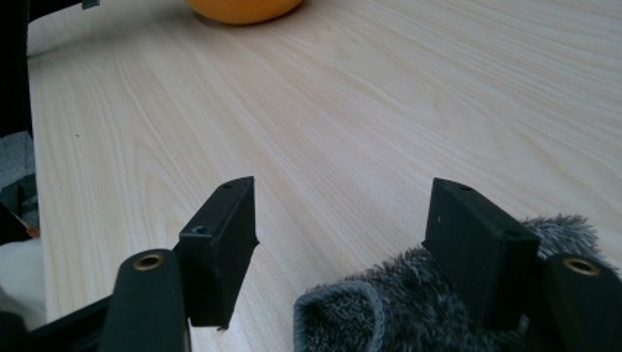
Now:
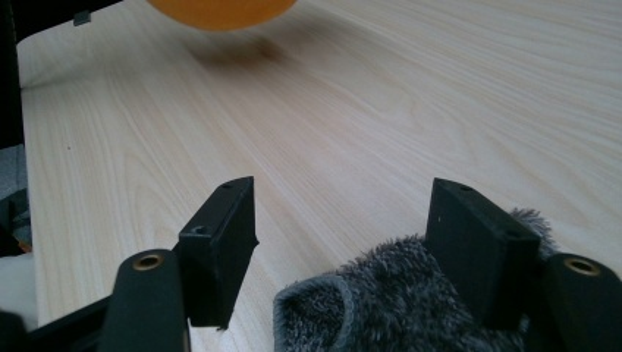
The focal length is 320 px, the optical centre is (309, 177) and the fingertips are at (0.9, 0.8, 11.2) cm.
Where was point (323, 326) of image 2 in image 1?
[346, 333]
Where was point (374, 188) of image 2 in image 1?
[398, 186]
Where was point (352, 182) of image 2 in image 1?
[374, 179]
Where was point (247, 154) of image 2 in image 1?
[262, 146]
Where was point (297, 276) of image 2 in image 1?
[316, 278]
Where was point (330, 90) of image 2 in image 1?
[349, 80]
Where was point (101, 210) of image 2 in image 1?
[111, 201]
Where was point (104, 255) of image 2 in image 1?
[114, 249]
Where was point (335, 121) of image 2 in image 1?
[354, 113]
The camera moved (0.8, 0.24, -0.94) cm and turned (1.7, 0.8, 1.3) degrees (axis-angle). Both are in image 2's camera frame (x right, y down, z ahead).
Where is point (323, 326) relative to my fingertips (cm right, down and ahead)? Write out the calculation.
Same point in image 1: (346, 333)
Lens distortion: small
Without the rotation = (346, 333) rotated by (-1.7, -0.8, -1.3) degrees = (346, 344)
Disparity in x = 346 - 323 = 23 px
Pixels from centre = 346 - 309 = 37 px
Depth = (focal length × move right - pixels from centre × move ahead) / disparity = (320 × 0.8 - 37 × (-0.94)) / 23 = (256 - (-34.78)) / 23 = 290.78 / 23 = 12.6 cm
Right of the camera = (x - centre x) × depth / focal length = (323 - 309) × 12.6 / 320 = 0.6 cm
Down from the camera = (y - centre y) × depth / focal length = (326 - 177) × 12.6 / 320 = 5.9 cm
Offset = (right, down, depth) - fingertips = (0.6, 5.9, 12.6) - (0.9, 0.8, 11.2) = (-0.3, 5.1, 1.4) cm
Between the fingers? no
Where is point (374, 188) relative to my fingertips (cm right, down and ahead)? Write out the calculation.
Same point in image 1: (398, 186)
Lens distortion: small
Without the rotation = (398, 186) rotated by (-1.7, -0.8, -1.3) degrees = (394, 193)
Disparity in x = 394 - 374 = 20 px
Pixels from centre = 394 - 309 = 85 px
Depth = (focal length × move right - pixels from centre × move ahead) / disparity = (320 × 0.8 - 85 × (-0.94)) / 20 = (256 - (-79.9)) / 20 = 335.9 / 20 = 16.8 cm
Right of the camera = (x - centre x) × depth / focal length = (374 - 309) × 16.8 / 320 = 3.4 cm
Down from the camera = (y - centre y) × depth / focal length = (188 - 177) × 16.8 / 320 = 0.6 cm
Offset = (right, down, depth) - fingertips = (3.4, 0.6, 16.8) - (0.9, 0.8, 11.2) = (2.5, -0.2, 5.6) cm
Between the fingers? no
